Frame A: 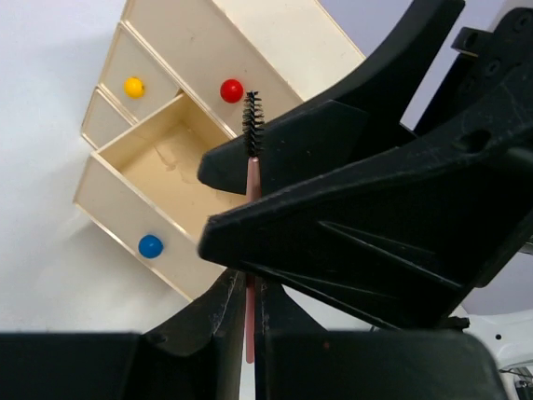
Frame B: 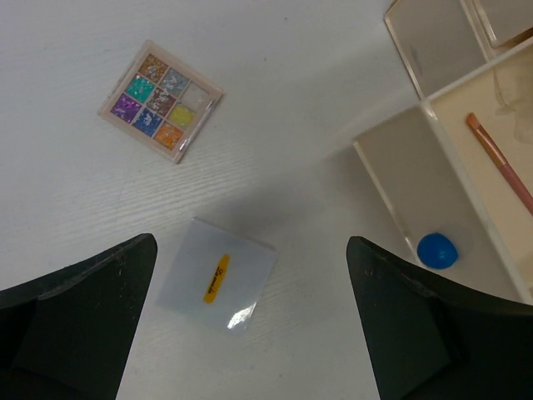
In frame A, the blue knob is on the left.
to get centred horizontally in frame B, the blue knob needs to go left.
